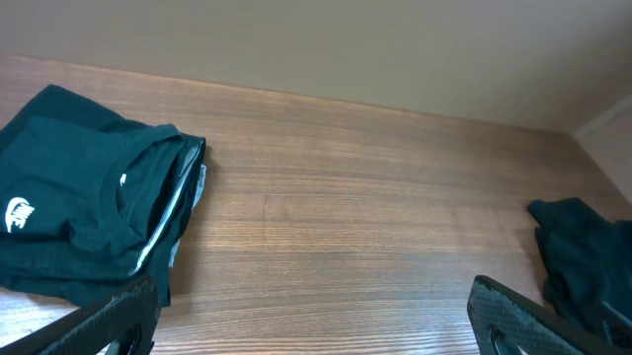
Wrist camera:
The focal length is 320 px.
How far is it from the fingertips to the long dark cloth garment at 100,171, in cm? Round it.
39 cm.
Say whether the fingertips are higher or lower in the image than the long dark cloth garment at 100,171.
Lower.
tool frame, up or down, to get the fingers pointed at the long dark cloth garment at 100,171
Down.
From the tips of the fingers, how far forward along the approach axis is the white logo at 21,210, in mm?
215 mm.
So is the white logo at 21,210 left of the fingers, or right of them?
Left.
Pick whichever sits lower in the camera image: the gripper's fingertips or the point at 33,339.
The point at 33,339.
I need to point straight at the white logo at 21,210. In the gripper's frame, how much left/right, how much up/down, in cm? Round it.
31 cm to the left; 11 cm down.
